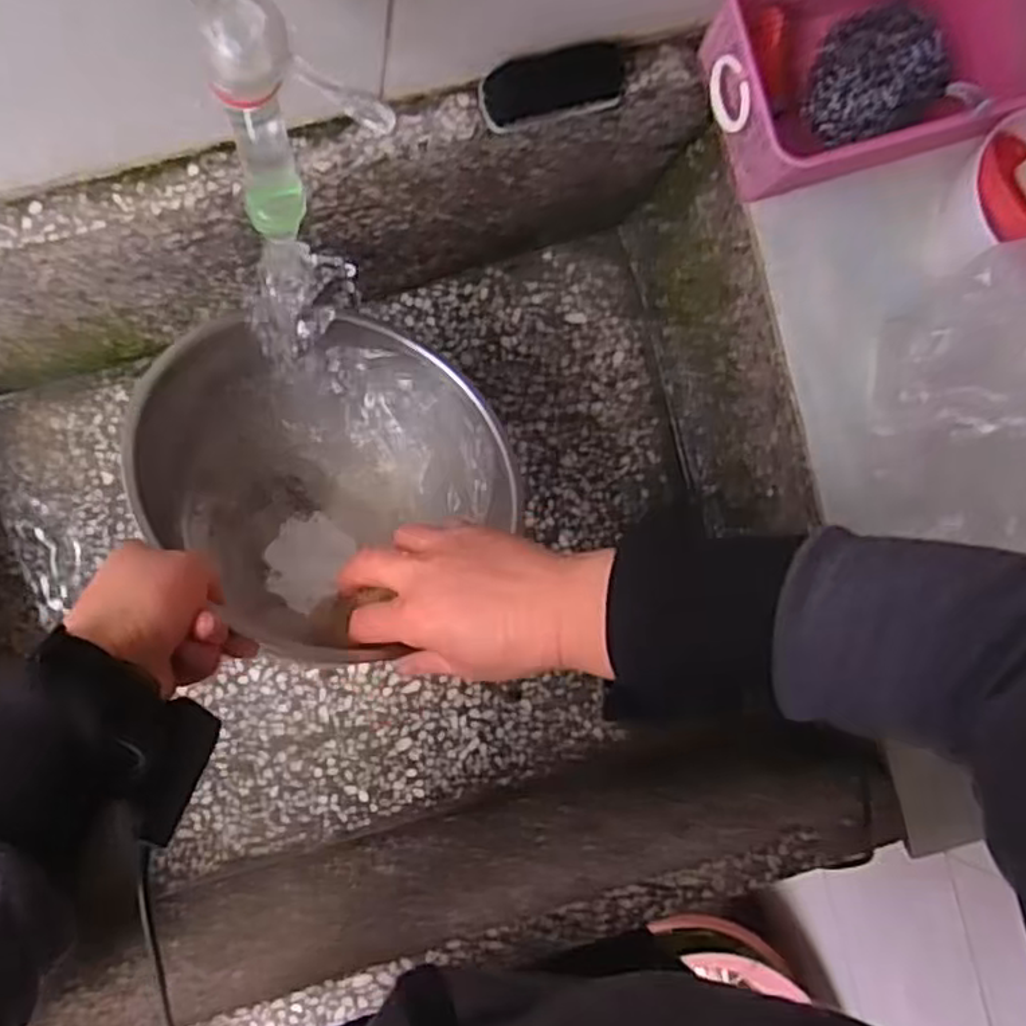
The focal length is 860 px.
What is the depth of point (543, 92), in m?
0.475
